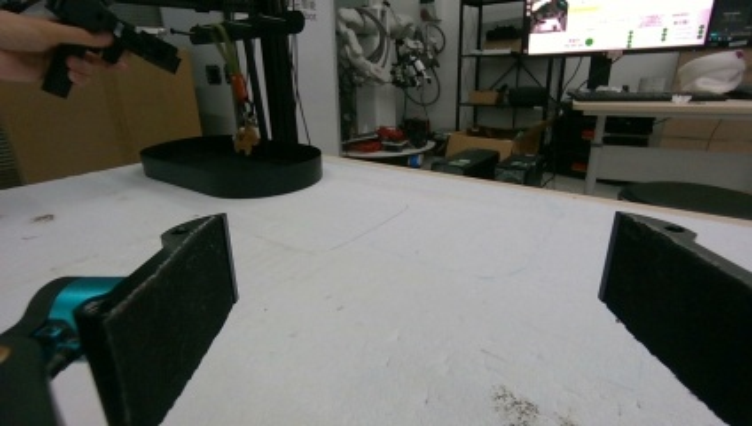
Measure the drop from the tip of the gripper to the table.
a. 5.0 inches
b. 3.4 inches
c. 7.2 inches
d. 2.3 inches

b

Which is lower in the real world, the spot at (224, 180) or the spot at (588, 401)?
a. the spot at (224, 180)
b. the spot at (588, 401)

b

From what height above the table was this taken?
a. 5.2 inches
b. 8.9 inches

a

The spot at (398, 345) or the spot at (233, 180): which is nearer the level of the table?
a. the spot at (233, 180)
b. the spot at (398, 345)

b

